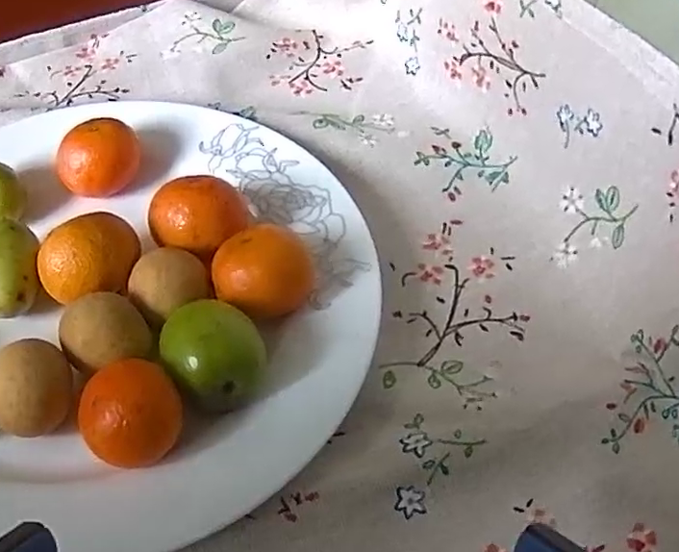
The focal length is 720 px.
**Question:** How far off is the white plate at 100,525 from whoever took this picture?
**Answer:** The white plate at 100,525 sits about 17.7 cm away.

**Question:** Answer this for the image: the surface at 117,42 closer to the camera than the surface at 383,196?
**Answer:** nope

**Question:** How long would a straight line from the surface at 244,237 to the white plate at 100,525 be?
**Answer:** Just about 10.0 cm.

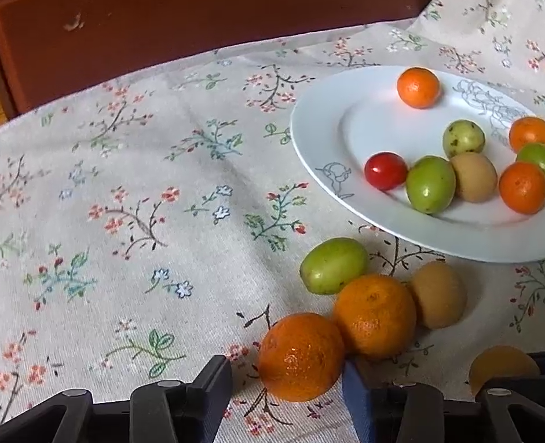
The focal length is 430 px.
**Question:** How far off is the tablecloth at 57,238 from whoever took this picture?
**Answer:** The tablecloth at 57,238 sits about 22.3 cm away.

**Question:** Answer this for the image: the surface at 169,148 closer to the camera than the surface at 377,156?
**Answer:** nope

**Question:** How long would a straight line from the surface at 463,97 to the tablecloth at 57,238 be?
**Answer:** Just about 30.7 cm.

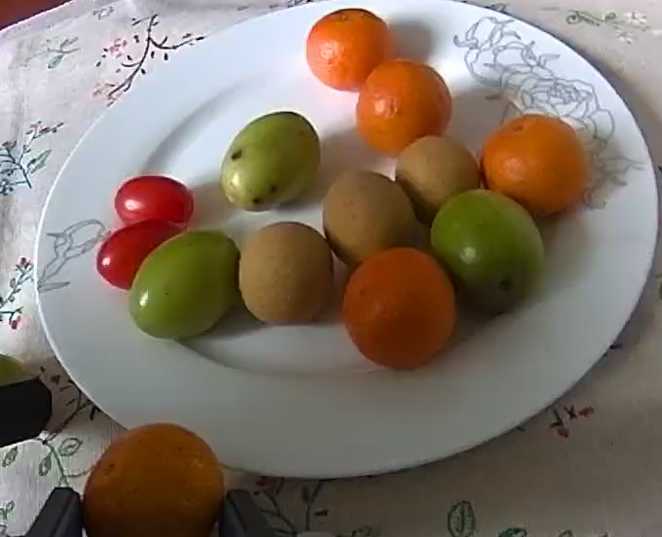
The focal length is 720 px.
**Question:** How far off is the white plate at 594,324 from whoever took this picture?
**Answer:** The white plate at 594,324 sits about 18.4 cm away.

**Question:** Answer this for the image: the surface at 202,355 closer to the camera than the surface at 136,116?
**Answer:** yep

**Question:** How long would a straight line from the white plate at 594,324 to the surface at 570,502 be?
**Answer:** Just about 4.6 cm.

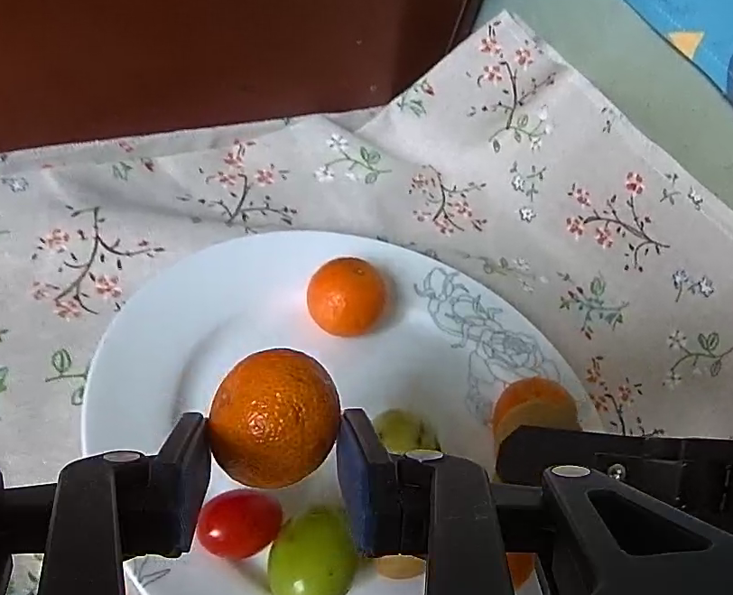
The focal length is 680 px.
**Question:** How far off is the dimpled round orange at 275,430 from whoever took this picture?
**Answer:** The dimpled round orange at 275,430 sits about 14.1 cm away.

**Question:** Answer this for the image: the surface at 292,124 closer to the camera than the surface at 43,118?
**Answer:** nope

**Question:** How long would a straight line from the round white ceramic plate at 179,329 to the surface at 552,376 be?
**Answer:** Just about 16.1 cm.

